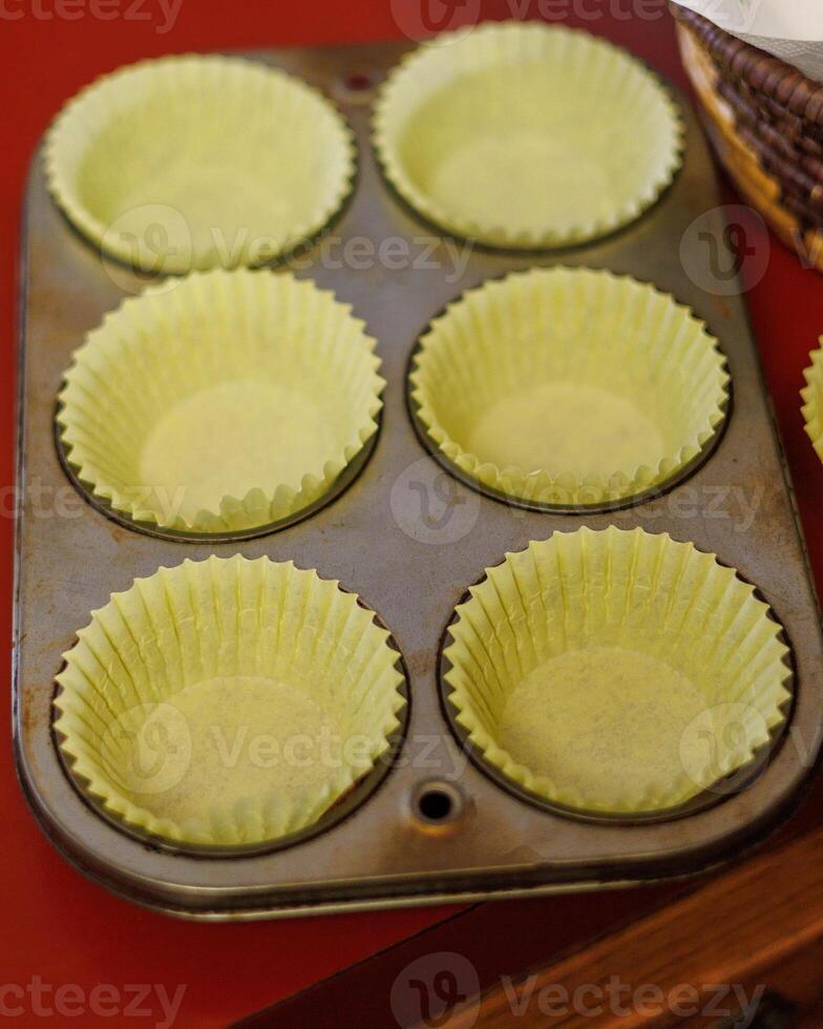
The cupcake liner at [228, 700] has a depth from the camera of 40.5 cm.
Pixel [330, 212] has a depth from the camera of 45.2 cm.
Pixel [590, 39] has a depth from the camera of 48.6 cm.
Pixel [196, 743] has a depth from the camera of 39.8 cm.
